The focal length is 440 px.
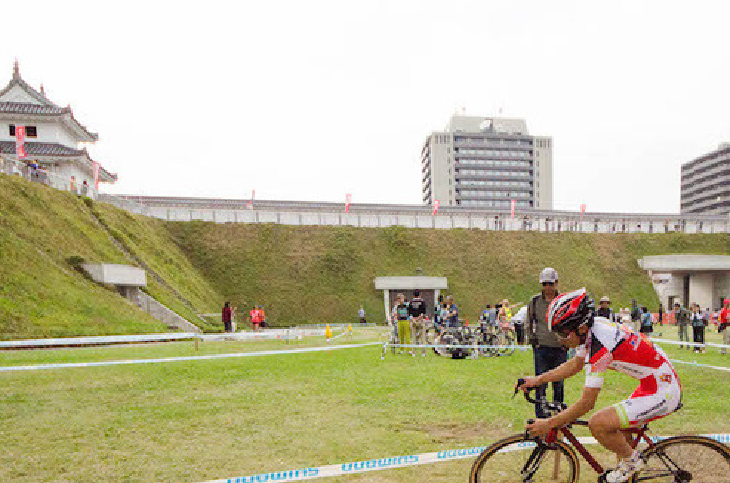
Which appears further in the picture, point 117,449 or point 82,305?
point 82,305

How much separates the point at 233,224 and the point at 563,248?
1396 inches

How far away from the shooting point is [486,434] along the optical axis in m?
6.19

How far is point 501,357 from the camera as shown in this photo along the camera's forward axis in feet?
43.9

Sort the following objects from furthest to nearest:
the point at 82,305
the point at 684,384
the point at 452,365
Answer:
the point at 82,305
the point at 452,365
the point at 684,384

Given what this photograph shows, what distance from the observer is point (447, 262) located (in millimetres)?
44353

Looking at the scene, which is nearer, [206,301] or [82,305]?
[82,305]

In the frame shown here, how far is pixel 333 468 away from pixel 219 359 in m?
9.23

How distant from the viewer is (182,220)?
4383 cm

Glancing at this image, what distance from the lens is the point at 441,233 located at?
159 ft

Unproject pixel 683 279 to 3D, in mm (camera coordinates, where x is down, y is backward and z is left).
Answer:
(4177, -50112, -34940)

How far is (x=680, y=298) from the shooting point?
4955 centimetres

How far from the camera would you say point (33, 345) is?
13.7 meters

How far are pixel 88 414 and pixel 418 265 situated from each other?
37.8m

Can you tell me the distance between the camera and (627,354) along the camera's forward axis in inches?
152

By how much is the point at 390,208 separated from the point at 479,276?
16.3 metres

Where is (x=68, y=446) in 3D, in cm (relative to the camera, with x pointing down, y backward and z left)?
(269, -557, 388)

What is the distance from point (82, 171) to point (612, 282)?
5621 centimetres

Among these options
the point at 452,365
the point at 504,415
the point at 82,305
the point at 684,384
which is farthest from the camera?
the point at 82,305

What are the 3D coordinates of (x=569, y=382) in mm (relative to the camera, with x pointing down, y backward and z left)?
(3125, -9931, -4492)

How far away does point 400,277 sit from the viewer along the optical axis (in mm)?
39251

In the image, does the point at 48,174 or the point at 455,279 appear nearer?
the point at 48,174

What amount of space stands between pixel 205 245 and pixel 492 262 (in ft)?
93.4
